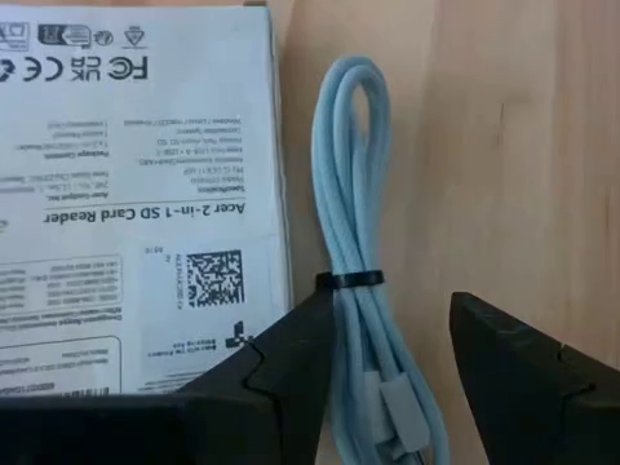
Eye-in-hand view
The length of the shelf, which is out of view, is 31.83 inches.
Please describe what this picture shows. The picture shows a bundled light blue cable lying on a wooden surface beside a white printed box, with dark gripper fingers in the foreground.
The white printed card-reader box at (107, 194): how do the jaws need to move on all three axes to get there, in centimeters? 7.0 cm left, 3.1 cm up and 0.1 cm forward in the gripper frame.
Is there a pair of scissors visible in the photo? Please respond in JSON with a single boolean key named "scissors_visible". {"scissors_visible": false}
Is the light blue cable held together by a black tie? Yes, a black tie is fastened around the light blue cable.
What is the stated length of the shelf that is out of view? 31.83 inches
